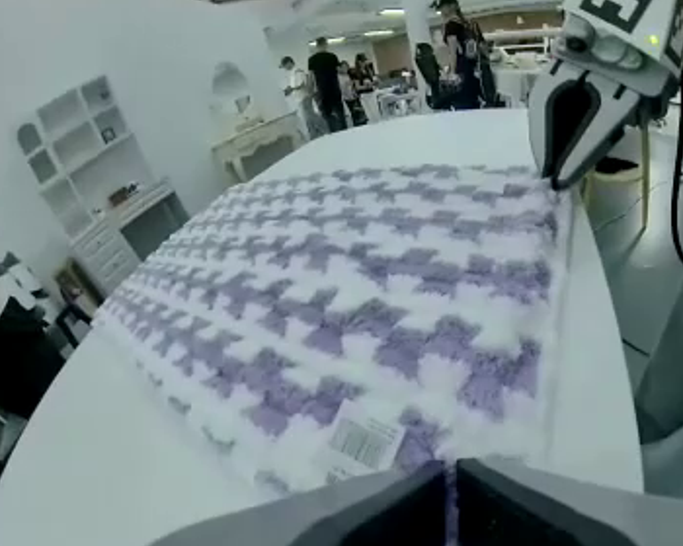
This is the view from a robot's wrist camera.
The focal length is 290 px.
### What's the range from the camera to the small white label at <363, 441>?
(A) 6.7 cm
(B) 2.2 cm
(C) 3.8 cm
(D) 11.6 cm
D

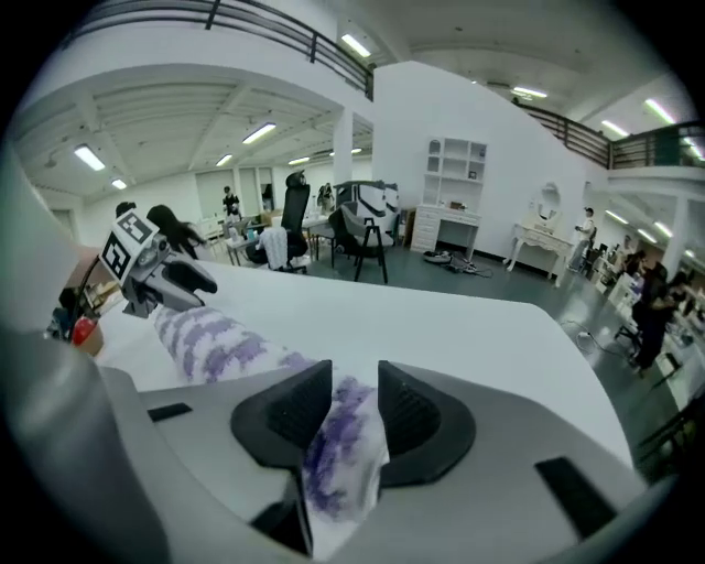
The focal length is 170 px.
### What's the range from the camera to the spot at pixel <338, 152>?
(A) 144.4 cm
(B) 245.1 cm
B

